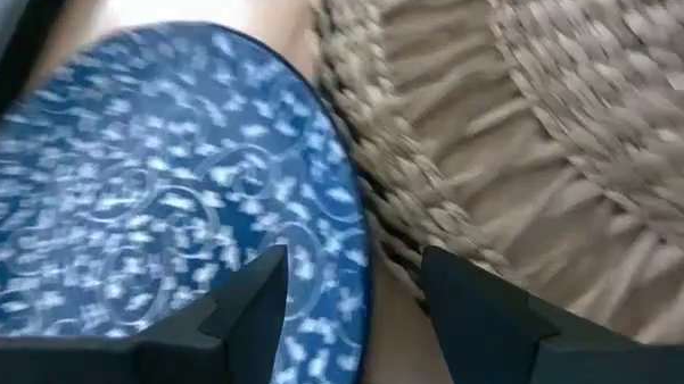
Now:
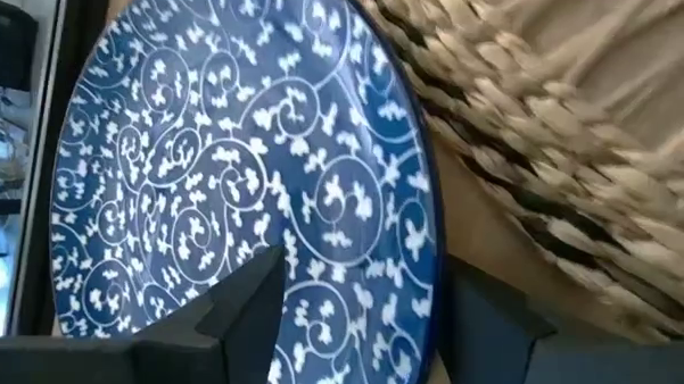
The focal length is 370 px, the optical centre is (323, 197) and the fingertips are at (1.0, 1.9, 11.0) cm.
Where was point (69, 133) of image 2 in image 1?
out of view
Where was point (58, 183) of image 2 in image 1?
out of view
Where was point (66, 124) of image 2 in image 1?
out of view
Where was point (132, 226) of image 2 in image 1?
[54, 257]
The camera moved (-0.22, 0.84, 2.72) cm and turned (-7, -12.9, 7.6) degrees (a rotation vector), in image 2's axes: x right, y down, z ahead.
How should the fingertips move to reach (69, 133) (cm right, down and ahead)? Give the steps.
Match in image 1: out of view, so can't triangulate
Estimated depth ≈ 19.4 cm
Right of the camera ≈ -13.5 cm
Down from the camera ≈ -3.4 cm
Offset = (right, down, depth) − fingertips = (-13.5, -3.4, 19.4) − (1.0, 1.9, 11.0) = (-14.5, -5.3, 8.4) cm
Is that point where the fingertips would close? no
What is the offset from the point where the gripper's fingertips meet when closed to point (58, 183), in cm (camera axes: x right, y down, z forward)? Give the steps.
Match in image 1: out of view, so can't triangulate
Estimated depth ≈ 19.9 cm
Right of the camera ≈ -14.4 cm
Down from the camera ≈ -0.8 cm
Offset = (right, down, depth) − fingertips = (-14.4, -0.8, 19.9) − (1.0, 1.9, 11.0) = (-15.4, -2.7, 8.9) cm
Is that point where the fingertips would close? no
